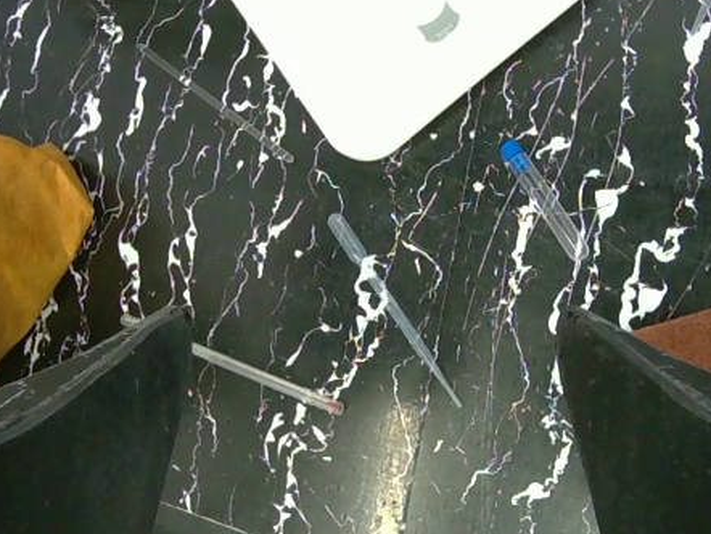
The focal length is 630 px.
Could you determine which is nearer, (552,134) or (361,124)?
(552,134)

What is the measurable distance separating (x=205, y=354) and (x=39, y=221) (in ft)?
0.588

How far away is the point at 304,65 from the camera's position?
45.8cm

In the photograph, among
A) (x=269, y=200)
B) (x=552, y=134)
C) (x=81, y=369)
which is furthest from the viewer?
(x=269, y=200)

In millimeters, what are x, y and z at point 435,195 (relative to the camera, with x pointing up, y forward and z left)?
(48, 418, -53)

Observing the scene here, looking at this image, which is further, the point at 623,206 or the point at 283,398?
the point at 283,398

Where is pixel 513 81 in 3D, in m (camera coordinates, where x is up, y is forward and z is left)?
(0.122, 0.407, -0.104)

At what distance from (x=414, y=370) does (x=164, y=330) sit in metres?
0.289

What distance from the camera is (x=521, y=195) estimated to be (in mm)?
394

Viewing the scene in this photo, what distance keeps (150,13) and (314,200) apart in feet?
0.822

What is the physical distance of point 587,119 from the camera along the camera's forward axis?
15.08 inches

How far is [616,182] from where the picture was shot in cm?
37.1

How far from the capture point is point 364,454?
1.352 ft

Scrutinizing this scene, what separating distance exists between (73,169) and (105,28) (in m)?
0.138

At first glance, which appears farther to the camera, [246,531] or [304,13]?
[304,13]

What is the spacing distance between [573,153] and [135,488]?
0.337 m

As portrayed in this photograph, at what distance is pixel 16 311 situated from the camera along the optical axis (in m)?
0.521

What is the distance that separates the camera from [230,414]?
45.8 centimetres

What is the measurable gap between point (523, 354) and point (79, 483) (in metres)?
0.317

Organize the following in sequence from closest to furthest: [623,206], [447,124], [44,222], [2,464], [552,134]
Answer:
[2,464], [623,206], [552,134], [447,124], [44,222]

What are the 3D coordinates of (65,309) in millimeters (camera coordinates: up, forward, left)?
(-36, 539, 244)

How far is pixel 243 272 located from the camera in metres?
0.471

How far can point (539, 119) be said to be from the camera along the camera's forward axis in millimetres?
396
